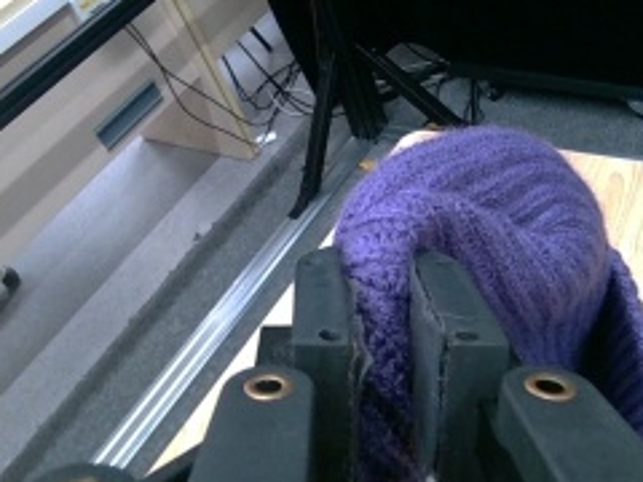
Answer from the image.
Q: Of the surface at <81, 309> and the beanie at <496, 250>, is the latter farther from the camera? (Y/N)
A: N
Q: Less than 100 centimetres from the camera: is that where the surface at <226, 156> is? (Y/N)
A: N
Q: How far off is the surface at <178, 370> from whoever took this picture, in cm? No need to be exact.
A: I'd say 133 centimetres.
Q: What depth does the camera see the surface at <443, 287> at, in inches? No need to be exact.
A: Close to 4 inches.
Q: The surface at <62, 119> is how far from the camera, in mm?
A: Maybe 1314 millimetres.
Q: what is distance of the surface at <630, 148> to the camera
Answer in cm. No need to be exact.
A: About 135 centimetres.
